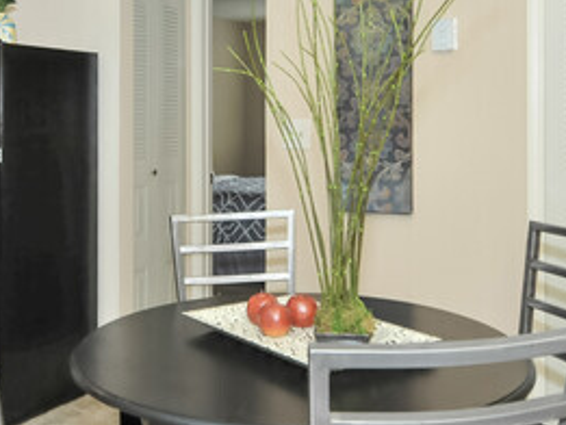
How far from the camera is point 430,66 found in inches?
119

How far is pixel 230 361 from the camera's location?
1676mm

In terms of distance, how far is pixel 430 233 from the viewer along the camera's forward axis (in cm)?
308

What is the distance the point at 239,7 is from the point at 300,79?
1.60m

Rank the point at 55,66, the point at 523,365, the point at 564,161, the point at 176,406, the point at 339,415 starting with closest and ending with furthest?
the point at 339,415 → the point at 176,406 → the point at 523,365 → the point at 564,161 → the point at 55,66

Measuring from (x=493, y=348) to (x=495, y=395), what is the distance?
0.43m

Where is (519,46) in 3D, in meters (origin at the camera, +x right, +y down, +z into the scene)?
(0.84, -0.60, 2.85)

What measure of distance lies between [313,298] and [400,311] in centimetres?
24

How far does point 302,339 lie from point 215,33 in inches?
123

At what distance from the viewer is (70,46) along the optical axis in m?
3.93

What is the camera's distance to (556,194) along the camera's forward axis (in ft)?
9.44

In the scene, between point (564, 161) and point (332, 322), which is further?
point (564, 161)

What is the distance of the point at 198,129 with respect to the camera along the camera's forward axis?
452 cm

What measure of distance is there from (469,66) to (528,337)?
6.53ft

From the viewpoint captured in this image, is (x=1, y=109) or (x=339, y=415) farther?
(x=1, y=109)

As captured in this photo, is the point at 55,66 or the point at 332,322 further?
the point at 55,66

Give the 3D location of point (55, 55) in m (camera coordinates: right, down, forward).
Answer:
(-1.08, -0.74, 3.48)

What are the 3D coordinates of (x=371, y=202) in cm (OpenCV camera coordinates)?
(35, -5, 317)

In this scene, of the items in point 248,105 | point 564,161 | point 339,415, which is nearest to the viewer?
point 339,415

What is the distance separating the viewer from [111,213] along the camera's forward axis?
3.87 m

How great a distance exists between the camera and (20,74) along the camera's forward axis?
3251 mm

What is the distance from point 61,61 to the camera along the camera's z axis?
3.52 metres

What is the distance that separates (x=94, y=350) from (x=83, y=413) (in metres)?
1.91
